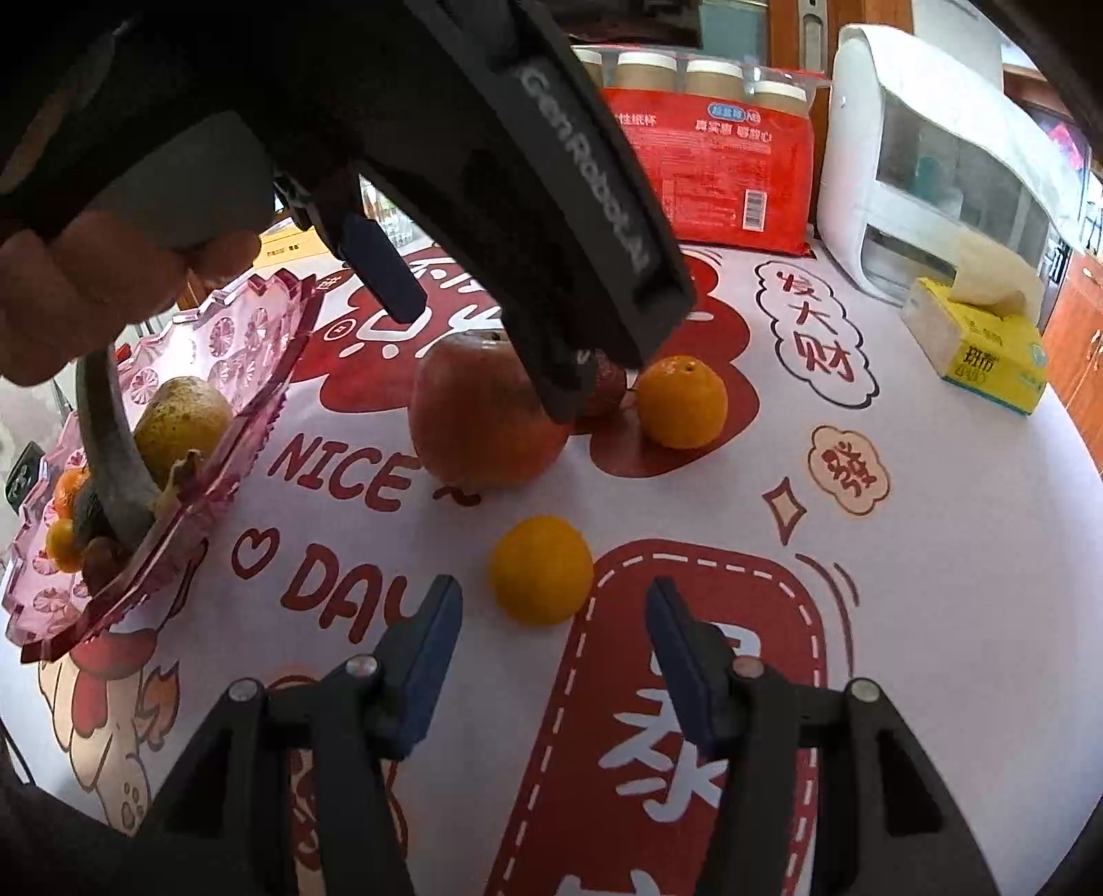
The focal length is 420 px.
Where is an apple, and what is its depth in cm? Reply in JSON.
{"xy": [480, 427], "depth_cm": 14.2}
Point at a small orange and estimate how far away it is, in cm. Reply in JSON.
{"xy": [680, 393], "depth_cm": 16.3}
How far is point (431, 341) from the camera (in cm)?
25.5
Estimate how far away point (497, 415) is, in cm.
14.1
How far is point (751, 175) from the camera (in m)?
0.28
